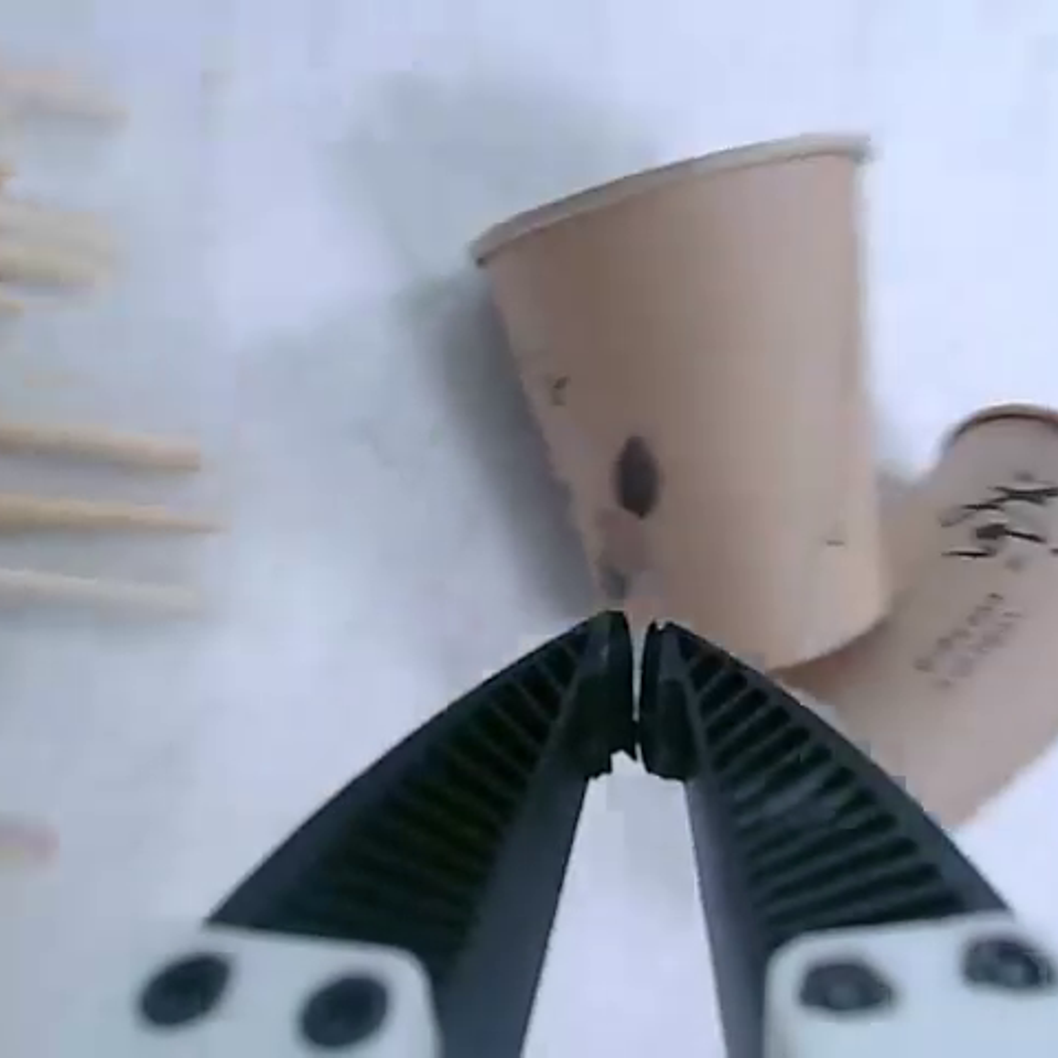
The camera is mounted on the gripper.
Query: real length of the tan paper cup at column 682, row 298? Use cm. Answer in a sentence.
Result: It comes to about 8.8 centimetres.
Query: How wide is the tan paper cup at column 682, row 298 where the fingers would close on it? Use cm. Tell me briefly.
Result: Something like 5.9 centimetres.
